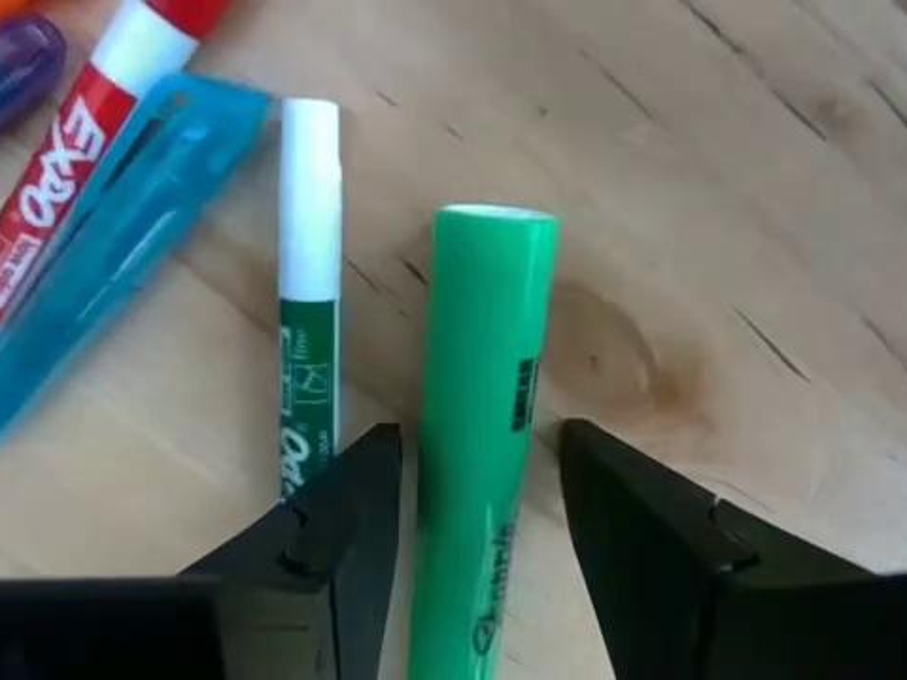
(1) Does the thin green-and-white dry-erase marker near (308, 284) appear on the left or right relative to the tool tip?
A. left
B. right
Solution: A
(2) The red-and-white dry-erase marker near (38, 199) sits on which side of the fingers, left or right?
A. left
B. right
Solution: A
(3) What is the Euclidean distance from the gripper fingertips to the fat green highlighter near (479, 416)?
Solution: 0.8 inches.
